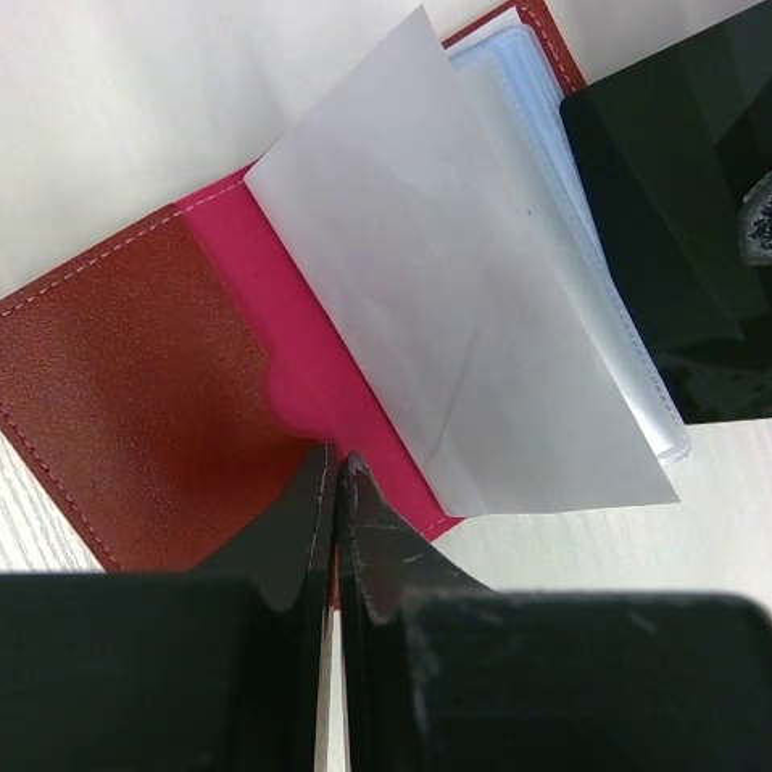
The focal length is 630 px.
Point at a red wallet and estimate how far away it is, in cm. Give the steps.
Location: (166, 376)
Edges: (62, 513), (342, 343)
Apparent span = √((342 − 62)² + (513 − 343)²) = 328 px
Actual span ≈ 7.8 cm
Depth = focal length × actual span / apparent span = 630 × 7.8 / 328 = 15.0 cm
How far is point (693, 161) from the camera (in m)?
0.130
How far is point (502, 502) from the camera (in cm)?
14.1
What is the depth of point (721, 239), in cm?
13.2
